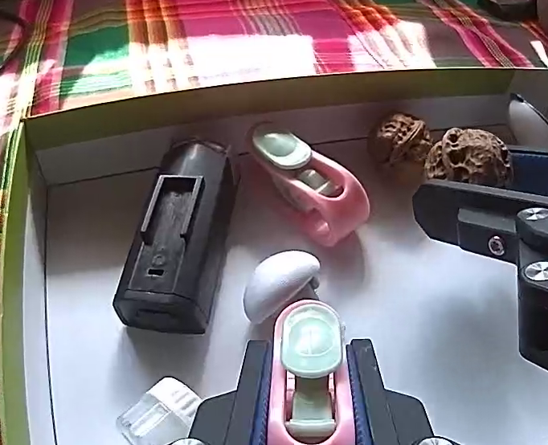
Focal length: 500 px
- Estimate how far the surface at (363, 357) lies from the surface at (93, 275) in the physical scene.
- roughly 9.5 centimetres
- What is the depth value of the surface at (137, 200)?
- roughly 17.8 centimetres
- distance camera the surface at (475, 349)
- roughly 15.0 centimetres
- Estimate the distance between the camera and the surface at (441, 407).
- roughly 13.7 centimetres
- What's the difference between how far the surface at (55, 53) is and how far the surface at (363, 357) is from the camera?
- roughly 13.1 centimetres
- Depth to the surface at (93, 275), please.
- roughly 15.7 centimetres
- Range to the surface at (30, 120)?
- roughly 15.5 centimetres
